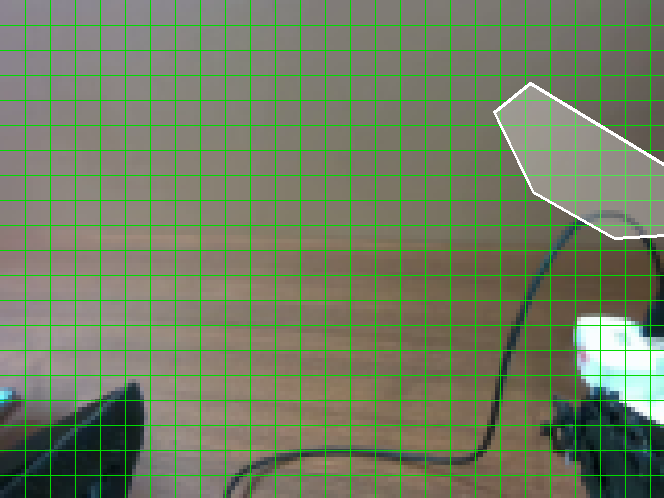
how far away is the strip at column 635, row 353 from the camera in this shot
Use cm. About 28.9 cm from the camera.
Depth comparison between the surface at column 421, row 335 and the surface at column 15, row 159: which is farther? Probably the surface at column 15, row 159.
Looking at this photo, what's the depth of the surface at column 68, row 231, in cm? Looks like 74.9 cm.
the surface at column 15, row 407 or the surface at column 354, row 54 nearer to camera Looks like the surface at column 15, row 407.
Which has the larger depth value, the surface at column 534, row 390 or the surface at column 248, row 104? The surface at column 248, row 104 is more distant.
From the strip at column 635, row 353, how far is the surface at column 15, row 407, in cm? Estimated: 47.5 cm.
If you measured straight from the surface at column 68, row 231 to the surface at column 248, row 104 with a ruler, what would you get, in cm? Somewhere around 38.8 cm.
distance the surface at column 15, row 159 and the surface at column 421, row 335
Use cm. approx 68.3 cm
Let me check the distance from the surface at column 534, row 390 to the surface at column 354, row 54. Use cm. The distance is about 41.4 cm.
